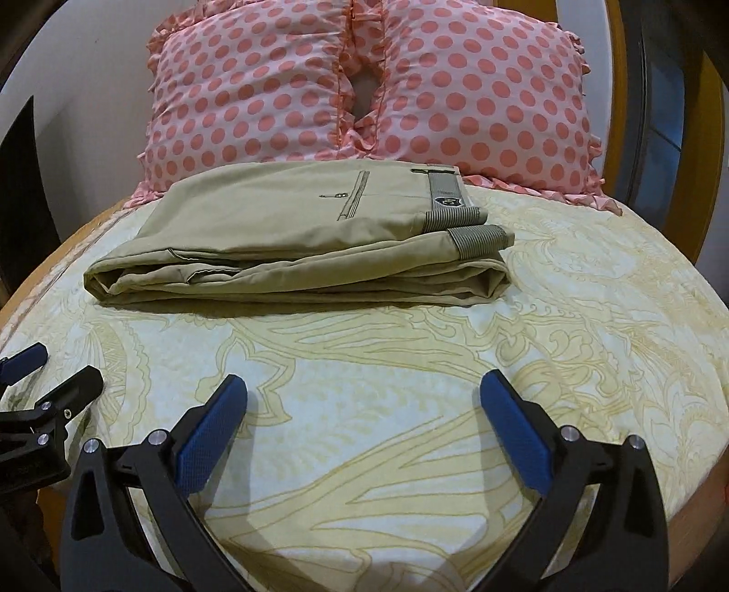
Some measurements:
**Question:** How far away does the point at <156, 365> sit from the point where this was shot, in m? Return JSON.
**Answer:** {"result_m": 0.119}

**Question:** Is the point at <562, 370> nearer the camera than the point at <432, 82>, or is it the reverse? Return JSON.
**Answer:** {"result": "point at <562, 370>"}

**Question:** What's the range from the camera to the point at <361, 81>, in m? Return JSON.
**Answer:** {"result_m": 0.416}

**Question:** Which is closest to the camera between the point at <260, 84> and the point at <303, 244>? Return JSON.
**Answer:** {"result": "point at <303, 244>"}

**Question:** How far away from the viewer does the point at <426, 380> sit, in m? Return JSON.
**Answer:** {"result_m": 0.116}

**Question:** Tell me the distance between the point at <426, 380> and the point at <361, 81>. Report lengths in m. Return JSON.
**Answer:** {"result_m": 0.535}

